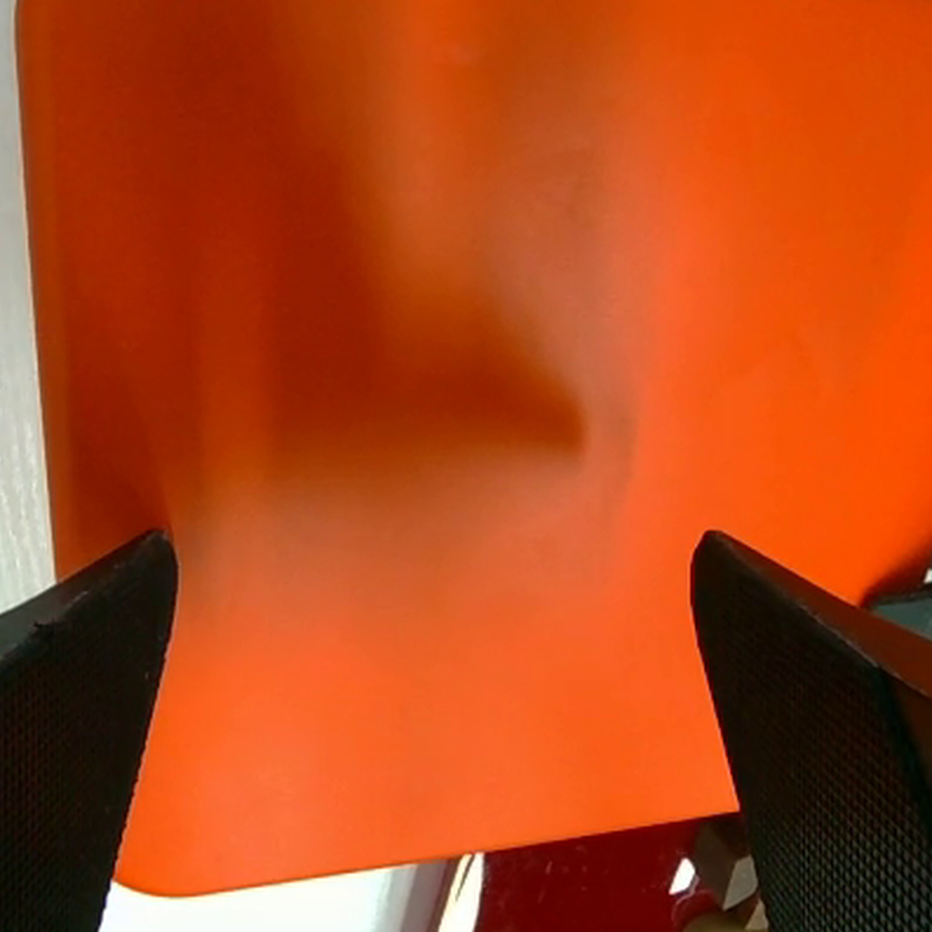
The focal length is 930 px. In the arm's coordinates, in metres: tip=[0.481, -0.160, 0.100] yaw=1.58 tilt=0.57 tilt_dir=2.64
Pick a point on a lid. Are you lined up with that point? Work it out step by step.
Lid: pixel (545, 296)
Spot straight below the gripper: (407, 515)
Error right in the image ≈ 0.023 m
Error up in the image ≈ 0.038 m
Image right, in the arm's axes = (cos(yaw), sin(yaw)) = (cos(1.58), sin(1.58)) = (-0.009, 1.000)
Image up, in the arm's axes = (-sin(yaw), cos(yaw)) = (-1.000, -0.009)
Move = error right × image right + error up × image up = 0.023 × (-0.009, 1.000) + 0.038 × (-1.000, -0.009) = (-0.038, 0.023) m
New position = tip + move = (0.481, -0.160) + (-0.038, 0.023) = (0.443, -0.137) m
Distance to move = √((-0.038)² + 0.023²) = 0.044 m
Lined up (within 0.02 m)? 0.044 ≥ 0.02, so no
